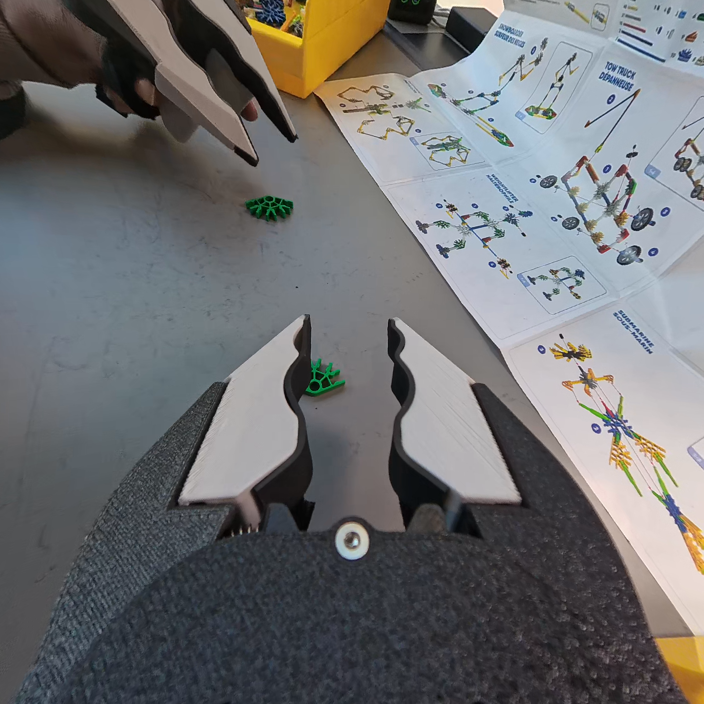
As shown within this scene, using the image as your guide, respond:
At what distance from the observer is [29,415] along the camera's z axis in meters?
0.154

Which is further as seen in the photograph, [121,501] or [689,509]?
[689,509]

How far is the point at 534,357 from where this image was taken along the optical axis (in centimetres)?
21.8

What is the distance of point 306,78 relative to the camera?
1.005 feet

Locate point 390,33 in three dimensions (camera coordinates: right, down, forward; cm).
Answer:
(5.8, -47.7, 44.2)

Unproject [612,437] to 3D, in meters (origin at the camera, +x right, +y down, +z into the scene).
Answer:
(0.175, 0.058, 0.198)

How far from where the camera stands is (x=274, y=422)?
0.080 meters

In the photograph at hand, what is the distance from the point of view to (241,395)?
89 mm

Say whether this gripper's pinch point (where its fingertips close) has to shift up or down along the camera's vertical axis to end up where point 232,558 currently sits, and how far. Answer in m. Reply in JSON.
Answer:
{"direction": "down", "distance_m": 0.049}

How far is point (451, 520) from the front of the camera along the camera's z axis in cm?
6.5

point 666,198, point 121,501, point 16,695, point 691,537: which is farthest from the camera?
point 666,198

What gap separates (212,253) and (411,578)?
232mm

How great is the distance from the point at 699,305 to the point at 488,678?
0.322m

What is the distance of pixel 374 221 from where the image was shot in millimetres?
259

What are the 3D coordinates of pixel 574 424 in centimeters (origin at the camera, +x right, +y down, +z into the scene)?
(14.9, 4.9, 19.9)

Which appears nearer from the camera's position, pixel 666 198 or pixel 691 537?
pixel 691 537

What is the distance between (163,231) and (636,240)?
39.4cm

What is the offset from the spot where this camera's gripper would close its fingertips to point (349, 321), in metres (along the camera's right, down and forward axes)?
(-0.002, -0.007, 0.057)

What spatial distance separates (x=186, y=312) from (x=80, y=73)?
20.2cm

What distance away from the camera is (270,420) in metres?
0.081

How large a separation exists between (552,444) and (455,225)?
197 mm

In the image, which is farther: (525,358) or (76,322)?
(525,358)

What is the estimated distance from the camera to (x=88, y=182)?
0.230 meters

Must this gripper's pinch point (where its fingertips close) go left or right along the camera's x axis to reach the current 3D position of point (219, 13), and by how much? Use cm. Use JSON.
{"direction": "left", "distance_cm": 8.5}

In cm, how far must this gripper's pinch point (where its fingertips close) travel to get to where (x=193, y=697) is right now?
13.1

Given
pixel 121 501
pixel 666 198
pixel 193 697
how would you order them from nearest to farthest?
pixel 193 697 → pixel 121 501 → pixel 666 198

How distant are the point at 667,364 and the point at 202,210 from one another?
0.387 meters
